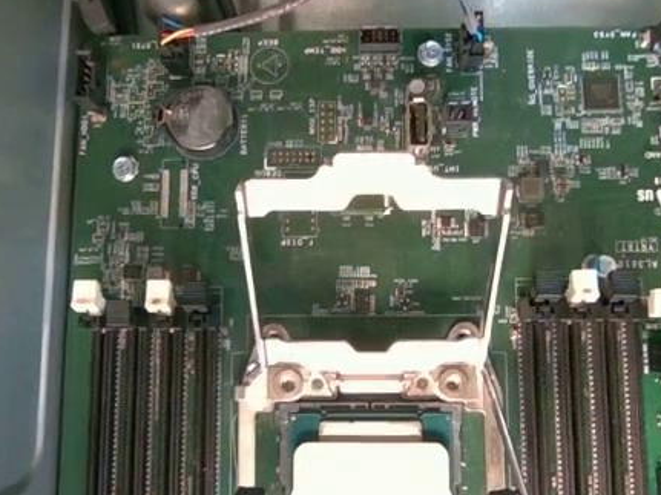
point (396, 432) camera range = 17 centimetres
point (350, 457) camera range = 17 centimetres
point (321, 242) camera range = 18 centimetres
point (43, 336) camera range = 17 centimetres
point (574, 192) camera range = 18 centimetres
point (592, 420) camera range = 17 centimetres
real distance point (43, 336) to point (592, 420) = 16 centimetres
